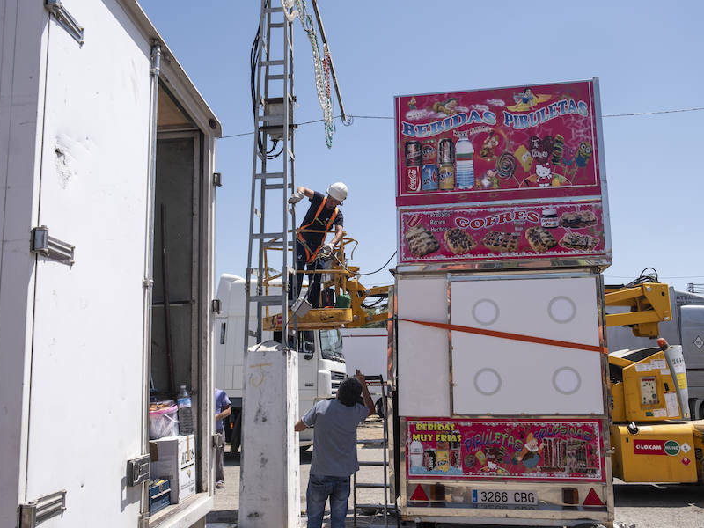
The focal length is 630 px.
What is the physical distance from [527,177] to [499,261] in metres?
0.80

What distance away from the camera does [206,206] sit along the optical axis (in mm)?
5814

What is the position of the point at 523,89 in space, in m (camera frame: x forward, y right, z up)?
(5.65, 1.53, 1.56)

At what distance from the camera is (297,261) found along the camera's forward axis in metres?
8.56

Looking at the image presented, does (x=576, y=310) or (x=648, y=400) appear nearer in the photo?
(x=576, y=310)

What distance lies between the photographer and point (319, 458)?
220 inches

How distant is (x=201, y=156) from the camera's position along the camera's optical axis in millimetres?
5920

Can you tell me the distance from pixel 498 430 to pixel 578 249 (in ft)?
5.58

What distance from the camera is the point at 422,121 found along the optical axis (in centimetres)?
577

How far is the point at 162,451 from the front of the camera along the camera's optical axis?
4.97m

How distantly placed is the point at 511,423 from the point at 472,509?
78cm

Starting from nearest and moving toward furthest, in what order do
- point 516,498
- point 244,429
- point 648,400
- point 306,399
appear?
point 516,498
point 244,429
point 648,400
point 306,399

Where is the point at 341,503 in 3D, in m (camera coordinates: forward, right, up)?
(5.64, -0.10, -2.14)

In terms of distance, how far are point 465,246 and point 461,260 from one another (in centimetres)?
14

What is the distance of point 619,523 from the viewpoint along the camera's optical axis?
667cm

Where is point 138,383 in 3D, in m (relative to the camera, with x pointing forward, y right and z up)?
(4.08, -1.37, -0.77)

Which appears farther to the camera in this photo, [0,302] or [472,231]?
[472,231]

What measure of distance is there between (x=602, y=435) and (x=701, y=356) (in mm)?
10809

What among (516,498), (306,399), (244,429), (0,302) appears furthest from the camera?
(306,399)

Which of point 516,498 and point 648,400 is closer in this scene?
point 516,498

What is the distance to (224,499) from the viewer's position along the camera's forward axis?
29.9ft

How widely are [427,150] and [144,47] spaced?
254 cm

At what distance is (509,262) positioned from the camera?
18.1 ft
